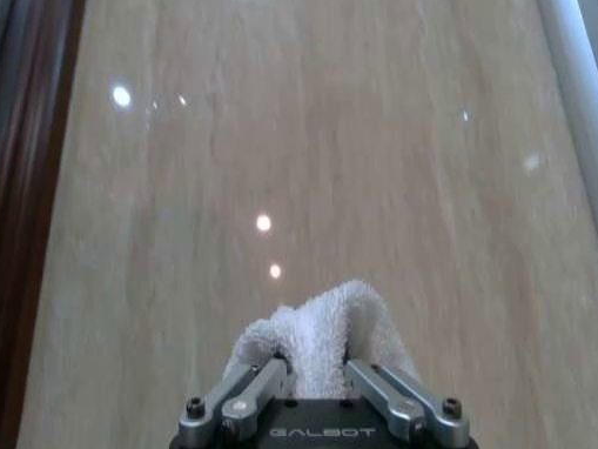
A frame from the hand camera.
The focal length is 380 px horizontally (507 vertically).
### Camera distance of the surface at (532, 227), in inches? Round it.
12 in

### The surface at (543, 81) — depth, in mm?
354 mm

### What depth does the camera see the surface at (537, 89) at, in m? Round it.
0.35 m

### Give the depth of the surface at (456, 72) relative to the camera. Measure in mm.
359 mm

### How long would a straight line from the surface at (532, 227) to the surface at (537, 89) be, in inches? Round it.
4 in

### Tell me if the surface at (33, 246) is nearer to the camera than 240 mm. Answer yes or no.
No

